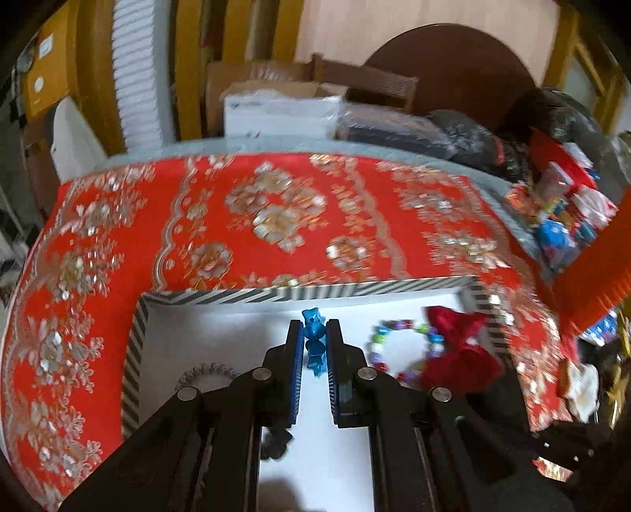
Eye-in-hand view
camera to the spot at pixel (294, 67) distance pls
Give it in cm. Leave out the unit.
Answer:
60.2
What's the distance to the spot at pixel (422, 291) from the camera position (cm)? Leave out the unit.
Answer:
22.7
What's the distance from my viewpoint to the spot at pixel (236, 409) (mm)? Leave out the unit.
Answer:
63
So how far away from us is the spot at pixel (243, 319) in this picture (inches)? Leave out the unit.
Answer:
7.7
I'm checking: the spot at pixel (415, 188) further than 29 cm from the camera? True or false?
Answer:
True.
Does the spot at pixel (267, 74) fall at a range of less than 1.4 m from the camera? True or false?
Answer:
True.
